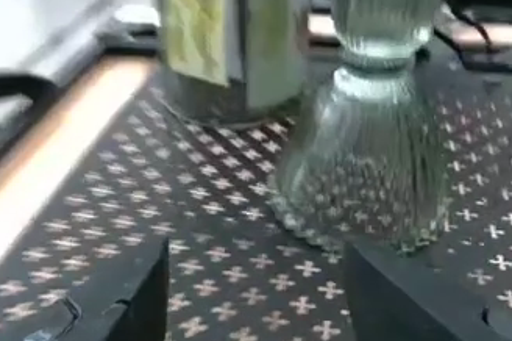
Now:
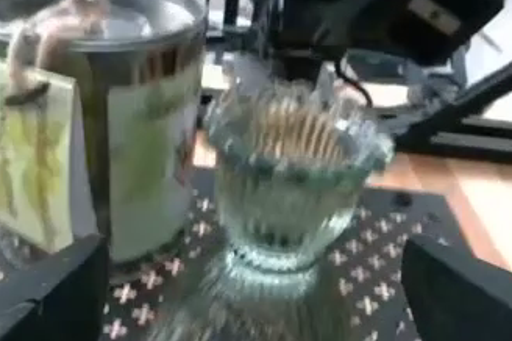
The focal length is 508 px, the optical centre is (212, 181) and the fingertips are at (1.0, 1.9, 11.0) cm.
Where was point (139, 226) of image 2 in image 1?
[267, 81]
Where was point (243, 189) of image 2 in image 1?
[347, 5]
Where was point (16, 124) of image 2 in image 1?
out of view
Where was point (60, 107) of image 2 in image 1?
out of view
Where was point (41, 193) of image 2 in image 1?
[203, 36]
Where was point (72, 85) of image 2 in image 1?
out of view
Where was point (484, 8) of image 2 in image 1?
out of view
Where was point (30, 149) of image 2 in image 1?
[197, 6]
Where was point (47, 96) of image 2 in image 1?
out of view
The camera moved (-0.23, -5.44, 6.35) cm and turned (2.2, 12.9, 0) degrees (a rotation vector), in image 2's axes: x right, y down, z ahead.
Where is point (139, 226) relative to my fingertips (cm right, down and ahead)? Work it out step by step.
In image 1: (267, 81)
Lens distortion: small
Corrected for the turn = (267, 81) rotated by (-2.2, -12.9, 0) degrees = (152, 101)
Disparity in y = 101 - 226 = -125 px
Pixels from centre = 101 - 181 = -80 px
Depth = (focal length * move down - pixels from centre * move ahead) / disparity = (508 * (-5.44) - (-80) * 6.35) / (-125) = (-2763.52 - (-508)) / (-125) = -2255.52 / (-125) = 18.0 cm
Right of the camera = (x - centre x) * depth / focal length = (139 - 212) * 18.0 / 508 = -2.6 cm
Down from the camera = (y - centre y) * depth / focal length = (226 - 181) * 18.0 / 508 = 1.6 cm
Offset = (right, down, depth) - fingertips = (-2.6, 1.6, 18.0) - (1.0, 1.9, 11.0) = (-3.6, -0.3, 7.0) cm
Is that point where the fingertips would close? no
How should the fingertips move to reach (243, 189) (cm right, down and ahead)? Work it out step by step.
In image 1: (347, 5)
Lens distortion: small
Corrected for the turn = (347, 5) rotated by (-2.2, -12.9, 0) degrees = (229, 32)
Disparity in y = 32 - 189 = -157 px
Pixels from centre = 32 - 181 = -149 px
Depth = (focal length * move down - pixels from centre * move ahead) / disparity = (508 * (-5.44) - (-149) * 6.35) / (-157) = (-2763.52 - (-946.15)) / (-157) = -1817.37 / (-157) = 11.6 cm
Right of the camera = (x - centre x) * depth / focal length = (243 - 212) * 11.6 / 508 = 0.7 cm
Down from the camera = (y - centre y) * depth / focal length = (189 - 181) * 11.6 / 508 = 0.2 cm
Offset = (right, down, depth) - fingertips = (0.7, 0.2, 11.6) - (1.0, 1.9, 11.0) = (-0.3, -1.7, 0.6) cm
Is that point where the fingertips would close? maybe
